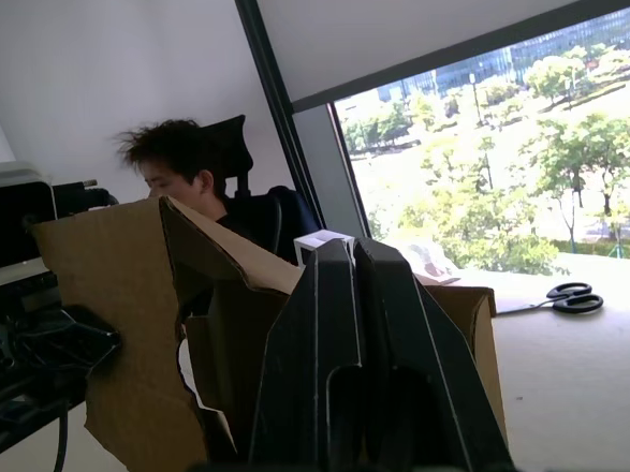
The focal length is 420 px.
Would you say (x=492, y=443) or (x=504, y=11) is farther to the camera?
(x=504, y=11)

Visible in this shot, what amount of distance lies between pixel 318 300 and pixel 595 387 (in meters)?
0.403

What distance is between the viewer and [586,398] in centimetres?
36.1

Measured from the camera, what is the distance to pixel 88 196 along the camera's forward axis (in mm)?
221

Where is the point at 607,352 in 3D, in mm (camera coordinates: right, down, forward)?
(280, 112, 402)

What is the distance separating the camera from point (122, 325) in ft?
0.462

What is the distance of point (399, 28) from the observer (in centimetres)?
69.4

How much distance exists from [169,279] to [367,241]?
1.88 inches

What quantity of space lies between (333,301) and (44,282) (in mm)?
172

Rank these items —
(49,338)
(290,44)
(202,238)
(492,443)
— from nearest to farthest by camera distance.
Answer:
(492,443)
(202,238)
(49,338)
(290,44)

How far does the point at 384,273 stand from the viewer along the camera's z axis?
77mm

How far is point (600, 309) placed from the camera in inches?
18.53

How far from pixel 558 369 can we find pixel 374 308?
419mm

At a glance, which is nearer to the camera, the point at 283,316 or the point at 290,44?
the point at 283,316

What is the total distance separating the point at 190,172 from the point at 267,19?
34.7 centimetres

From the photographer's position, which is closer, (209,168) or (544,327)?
(544,327)

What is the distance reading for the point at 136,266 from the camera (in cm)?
11.5

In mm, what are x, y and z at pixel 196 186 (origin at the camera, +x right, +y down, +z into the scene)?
(-247, -104, 888)

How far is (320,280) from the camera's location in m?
0.075

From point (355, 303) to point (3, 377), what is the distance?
175mm

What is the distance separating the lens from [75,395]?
18.9cm

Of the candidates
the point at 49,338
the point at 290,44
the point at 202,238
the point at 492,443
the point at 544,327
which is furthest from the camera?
the point at 290,44

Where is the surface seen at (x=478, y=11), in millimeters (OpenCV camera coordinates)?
(232, -321, 598)
